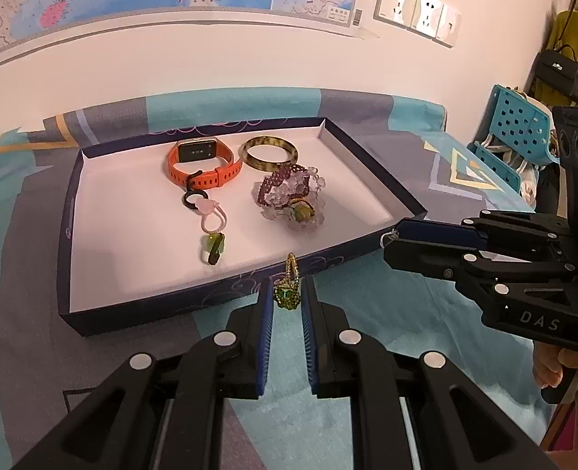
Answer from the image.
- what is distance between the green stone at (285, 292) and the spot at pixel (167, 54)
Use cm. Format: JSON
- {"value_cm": 30.9}
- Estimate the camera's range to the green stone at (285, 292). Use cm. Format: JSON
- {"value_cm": 12.5}
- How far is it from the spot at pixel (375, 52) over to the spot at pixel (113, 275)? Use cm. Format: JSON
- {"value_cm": 47.9}
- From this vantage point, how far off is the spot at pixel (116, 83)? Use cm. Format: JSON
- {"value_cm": 24.7}
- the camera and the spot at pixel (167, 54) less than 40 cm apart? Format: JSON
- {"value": true}
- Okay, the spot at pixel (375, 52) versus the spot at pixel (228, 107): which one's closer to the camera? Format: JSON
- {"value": "spot at pixel (228, 107)"}
